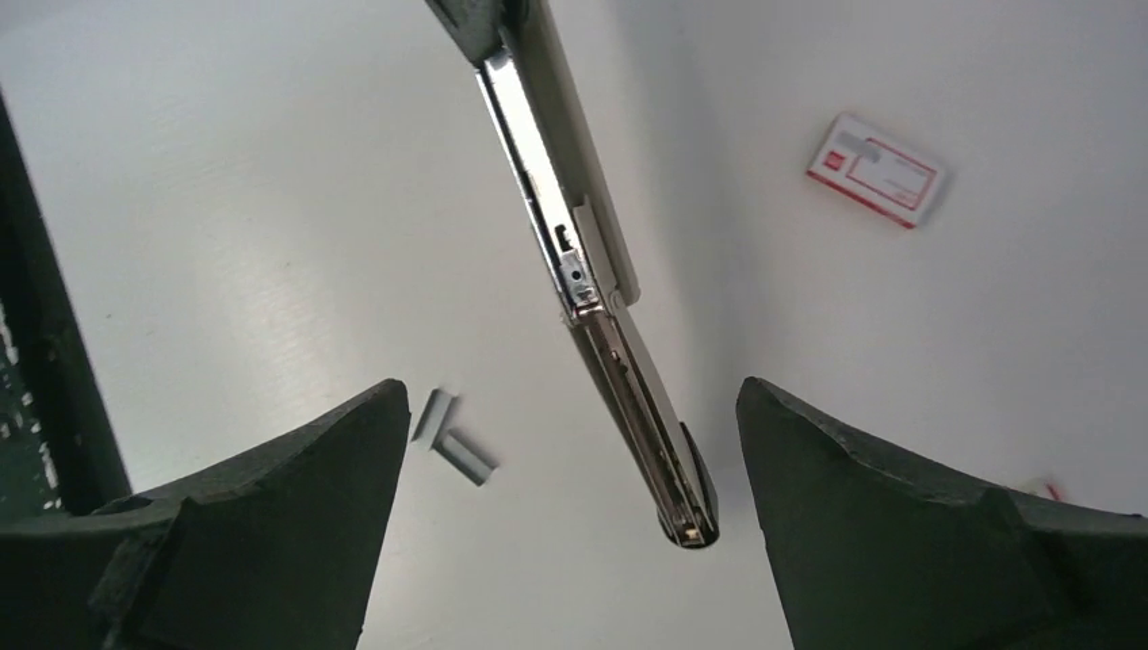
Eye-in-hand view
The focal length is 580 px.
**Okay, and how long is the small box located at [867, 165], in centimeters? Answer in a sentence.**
The longest visible dimension of the small box located at [867, 165] is 7.0 centimeters.

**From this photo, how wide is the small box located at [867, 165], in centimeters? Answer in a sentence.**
The real-world width of the small box located at [867, 165] is close to 4.1 centimeters.

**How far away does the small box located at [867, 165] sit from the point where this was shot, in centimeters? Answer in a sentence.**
The photo places the small box located at [867, 165] at a depth of 33.0 centimeters.

